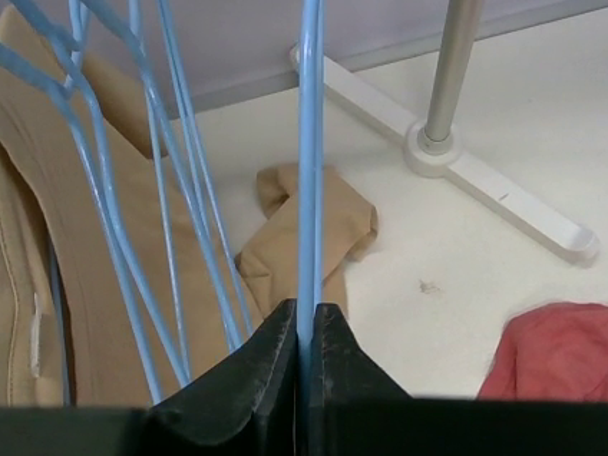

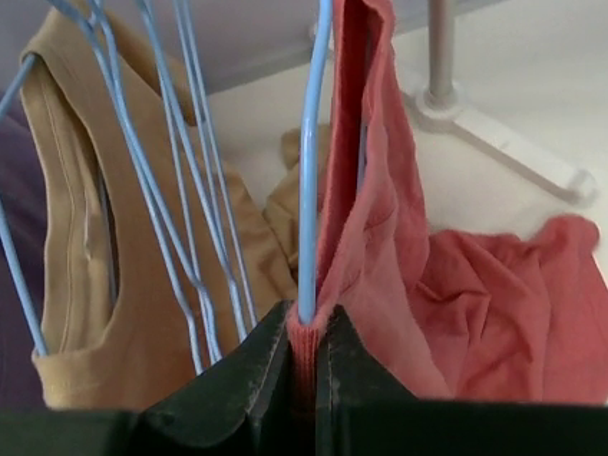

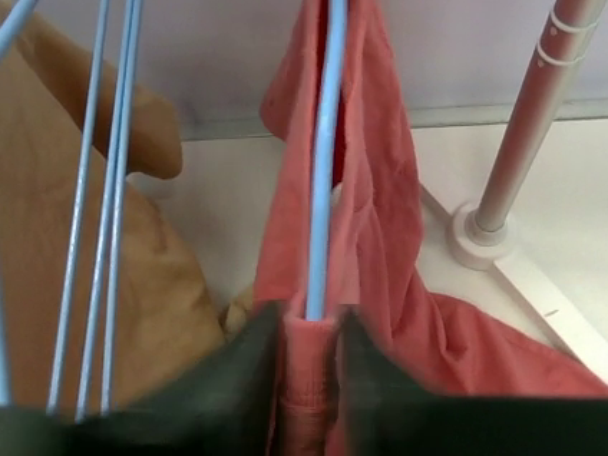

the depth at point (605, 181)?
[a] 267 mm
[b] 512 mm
b
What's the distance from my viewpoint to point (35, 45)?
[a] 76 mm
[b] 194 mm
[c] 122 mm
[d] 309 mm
d
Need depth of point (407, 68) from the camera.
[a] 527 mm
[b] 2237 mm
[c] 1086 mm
a
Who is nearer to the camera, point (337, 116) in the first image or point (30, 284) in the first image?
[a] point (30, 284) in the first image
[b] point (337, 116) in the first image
a
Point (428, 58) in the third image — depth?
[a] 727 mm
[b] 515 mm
b
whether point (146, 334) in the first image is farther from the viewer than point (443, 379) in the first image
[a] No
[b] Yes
a
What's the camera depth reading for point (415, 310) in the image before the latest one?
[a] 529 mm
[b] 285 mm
a
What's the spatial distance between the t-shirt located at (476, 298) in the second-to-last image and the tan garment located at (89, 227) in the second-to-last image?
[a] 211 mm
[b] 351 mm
b
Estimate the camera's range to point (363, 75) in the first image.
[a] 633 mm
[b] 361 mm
a
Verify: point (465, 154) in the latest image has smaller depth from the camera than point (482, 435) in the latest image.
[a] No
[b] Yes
a
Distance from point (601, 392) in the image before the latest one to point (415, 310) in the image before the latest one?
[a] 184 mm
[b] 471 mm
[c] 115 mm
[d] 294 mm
a
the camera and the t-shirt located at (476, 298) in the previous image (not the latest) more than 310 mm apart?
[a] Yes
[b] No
a
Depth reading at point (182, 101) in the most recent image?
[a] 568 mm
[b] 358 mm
a
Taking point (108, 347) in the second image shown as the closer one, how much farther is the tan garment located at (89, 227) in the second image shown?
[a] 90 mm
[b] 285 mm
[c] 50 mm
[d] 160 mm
c
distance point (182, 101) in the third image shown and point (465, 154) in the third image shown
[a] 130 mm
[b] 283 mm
b
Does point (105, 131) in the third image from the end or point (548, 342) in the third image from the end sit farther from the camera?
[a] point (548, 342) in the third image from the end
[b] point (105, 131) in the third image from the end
a
